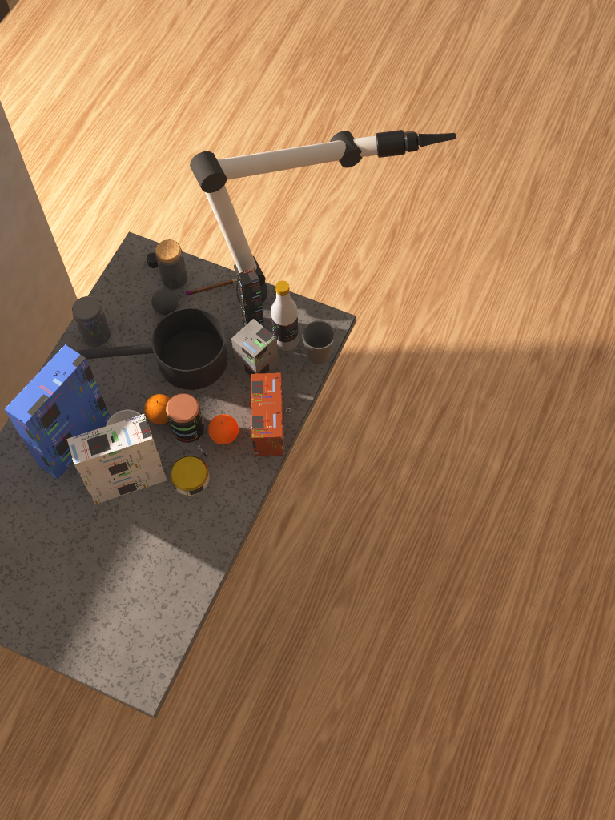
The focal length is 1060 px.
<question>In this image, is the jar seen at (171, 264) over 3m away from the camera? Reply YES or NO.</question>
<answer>NO</answer>
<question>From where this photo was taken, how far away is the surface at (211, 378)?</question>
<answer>2.46m</answer>
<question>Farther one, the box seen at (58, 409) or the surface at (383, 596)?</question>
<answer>the surface at (383, 596)</answer>
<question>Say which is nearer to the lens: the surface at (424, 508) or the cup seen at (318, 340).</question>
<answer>the cup seen at (318, 340)</answer>
